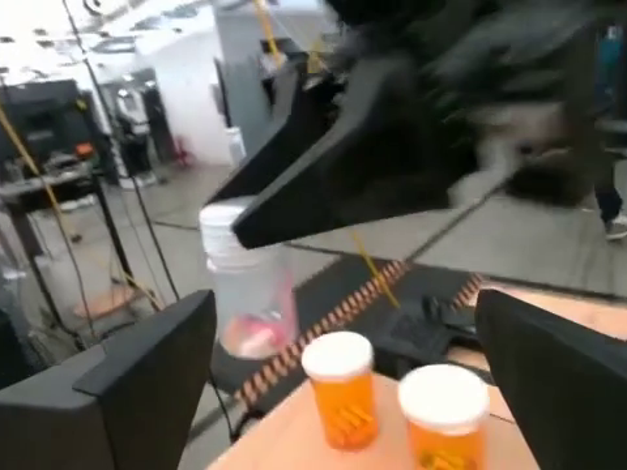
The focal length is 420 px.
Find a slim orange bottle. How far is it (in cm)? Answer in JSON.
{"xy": [337, 357], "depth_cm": 26.6}
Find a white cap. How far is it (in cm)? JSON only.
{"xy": [442, 392], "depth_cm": 22.1}
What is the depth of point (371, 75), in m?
0.149
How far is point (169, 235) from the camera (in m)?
4.220
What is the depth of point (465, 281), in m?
2.361
